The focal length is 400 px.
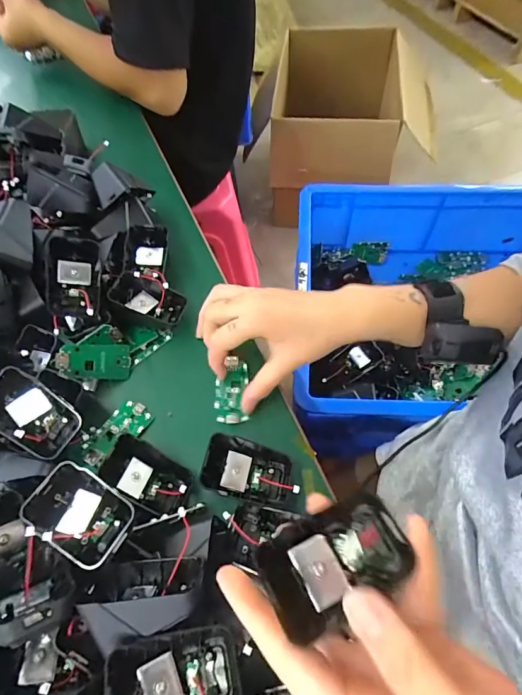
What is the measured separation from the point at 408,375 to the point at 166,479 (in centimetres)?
39.2

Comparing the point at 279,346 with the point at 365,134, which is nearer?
the point at 279,346

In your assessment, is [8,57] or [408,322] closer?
[408,322]

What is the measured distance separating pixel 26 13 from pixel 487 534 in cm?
87.3

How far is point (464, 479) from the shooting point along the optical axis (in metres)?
0.342

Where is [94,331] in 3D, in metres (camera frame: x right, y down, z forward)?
(-0.148, -0.014, 0.356)

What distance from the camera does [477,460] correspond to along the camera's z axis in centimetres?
34.4

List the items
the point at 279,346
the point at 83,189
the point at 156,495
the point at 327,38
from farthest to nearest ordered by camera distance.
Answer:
the point at 327,38 > the point at 83,189 > the point at 279,346 > the point at 156,495

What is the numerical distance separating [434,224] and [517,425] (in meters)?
0.521

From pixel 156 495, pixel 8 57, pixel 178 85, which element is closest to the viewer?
pixel 156 495

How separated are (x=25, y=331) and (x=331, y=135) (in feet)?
3.510

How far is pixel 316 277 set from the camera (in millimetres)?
665

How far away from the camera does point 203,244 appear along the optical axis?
17.90 inches

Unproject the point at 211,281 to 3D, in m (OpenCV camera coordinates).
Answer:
(-0.054, -0.071, 0.433)

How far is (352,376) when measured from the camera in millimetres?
584

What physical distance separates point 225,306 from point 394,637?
0.850ft

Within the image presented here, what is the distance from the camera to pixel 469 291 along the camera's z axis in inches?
14.97

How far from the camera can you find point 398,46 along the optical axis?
4.690ft

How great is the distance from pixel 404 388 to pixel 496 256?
1.199ft

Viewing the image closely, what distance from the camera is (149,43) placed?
54.0 centimetres

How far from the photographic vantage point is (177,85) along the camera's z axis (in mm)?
559

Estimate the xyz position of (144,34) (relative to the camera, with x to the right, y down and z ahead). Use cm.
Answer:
(-15.4, -41.2, 53.2)

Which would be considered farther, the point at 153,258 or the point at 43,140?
the point at 43,140
